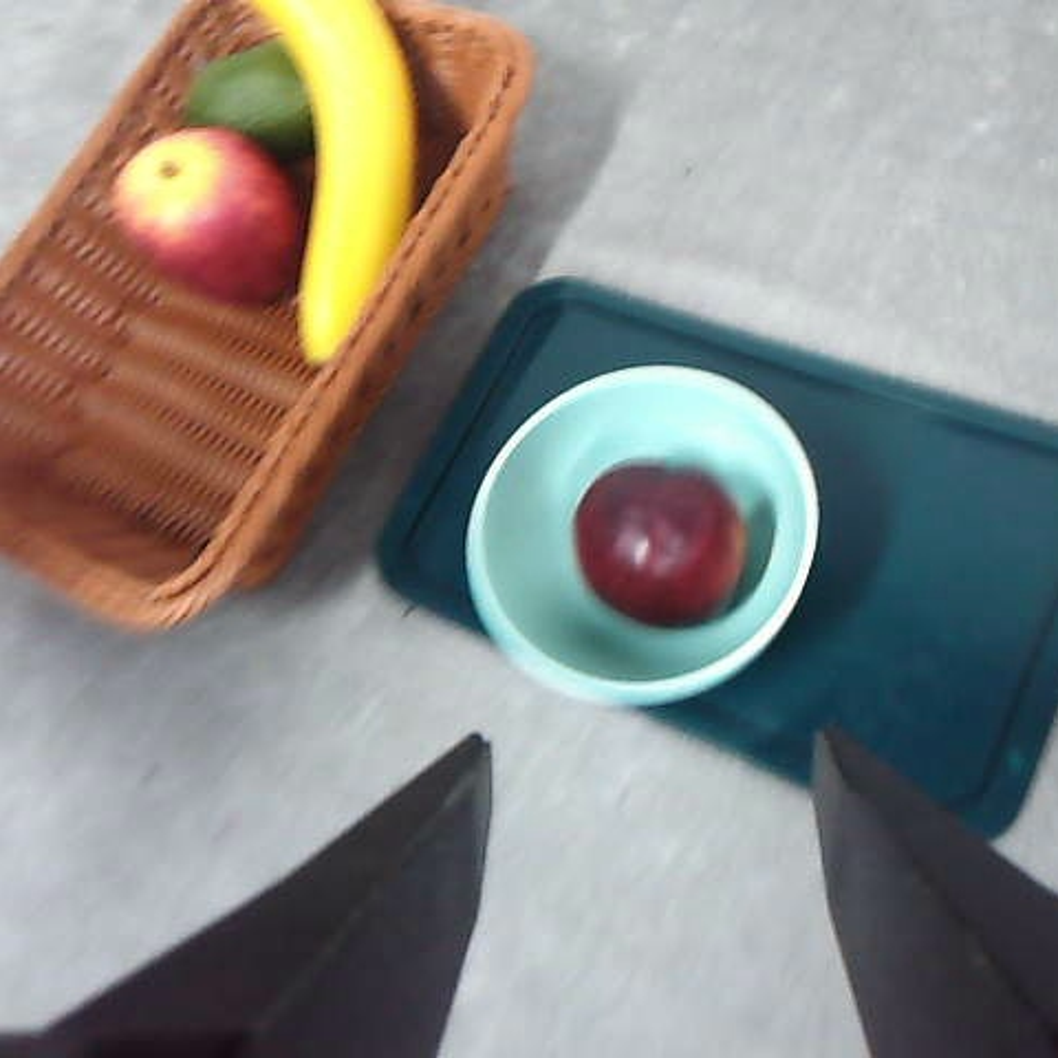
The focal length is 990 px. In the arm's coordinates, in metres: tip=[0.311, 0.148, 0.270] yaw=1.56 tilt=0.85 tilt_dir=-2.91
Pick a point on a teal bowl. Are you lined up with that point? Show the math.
Teal bowl: at (536, 578)
Spot straight below the gripper: (832, 919)
Error right in the picture ≈ -0.096 m
Error up in the picture ≈ 0.115 m
Picture right, in the arm's axes = (cos(yaw), sin(yaw)) = (cos(1.56), sin(1.56)) = (0.011, 1.000)
Picture up, in the arm's axes = (-sin(yaw), cos(yaw)) = (-1.000, 0.011)
Move = error right × picture right + error up × picture up = -0.096 × (0.011, 1.000) + 0.115 × (-1.000, 0.011) = (-0.116, -0.095) m
New position = tip + move = (0.311, 0.148) + (-0.116, -0.095) = (0.195, 0.053) m
Length of the move = √((-0.116)² + (-0.095)²) = 0.150 m
Lined up (within 0.02 m)? 0.150 ≥ 0.02, so no
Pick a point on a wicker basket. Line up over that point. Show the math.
Wicker basket: at (126, 441)
Spot straight below the gripper: (832, 919)
Error right in the picture ≈ -0.302 m
Error up in the picture ≈ 0.205 m
Picture right, in the arm's axes = (cos(yaw), sin(yaw)) = (cos(1.56), sin(1.56)) = (0.011, 1.000)
Picture up, in the arm's axes = (-sin(yaw), cos(yaw)) = (-1.000, 0.011)
Move = error right × picture right + error up × picture up = -0.302 × (0.011, 1.000) + 0.205 × (-1.000, 0.011) = (-0.208, -0.300) m
New position = tip + move = (0.311, 0.148) + (-0.208, -0.300) = (0.103, -0.152) m
Length of the move = √((-0.208)² + (-0.300)²) = 0.365 m
Lined up before the move (within 0.02 m)? 0.365 ≥ 0.02, so no
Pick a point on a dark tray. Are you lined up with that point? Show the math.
Dark tray: at (962, 620)
Spot straight below the gripper: (832, 919)
Error right in the picture ≈ 0.054 m
Error up in the picture ≈ 0.099 m
Picture right, in the arm's axes = (cos(yaw), sin(yaw)) = (cos(1.56), sin(1.56)) = (0.011, 1.000)
Picture up, in the arm's axes = (-sin(yaw), cos(yaw)) = (-1.000, 0.011)
Move = error right × picture right + error up × picture up = 0.054 × (0.011, 1.000) + 0.099 × (-1.000, 0.011) = (-0.098, 0.055) m
New position = tip + move = (0.311, 0.148) + (-0.098, 0.055) = (0.213, 0.203) m
Length of the move = √((-0.098)² + 0.055²) = 0.112 m
Lined up (within 0.02 m)? 0.112 ≥ 0.02, so no
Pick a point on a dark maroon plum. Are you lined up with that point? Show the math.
Dark maroon plum: at (664, 545)
Spot straight below the gripper: (832, 919)
Error right in the picture ≈ -0.040 m
Error up in the picture ≈ 0.111 m
Picture right, in the arm's axes = (cos(yaw), sin(yaw)) = (cos(1.56), sin(1.56)) = (0.011, 1.000)
Picture up, in the arm's axes = (-sin(yaw), cos(yaw)) = (-1.000, 0.011)
Move = error right × picture right + error up × picture up = -0.040 × (0.011, 1.000) + 0.111 × (-1.000, 0.011) = (-0.111, -0.039) m
New position = tip + move = (0.311, 0.148) + (-0.111, -0.039) = (0.200, 0.109) m
Length of the move = √((-0.111)² + (-0.039)²) = 0.118 m
Lined up (within 0.02 m)? 0.118 ≥ 0.02, so no
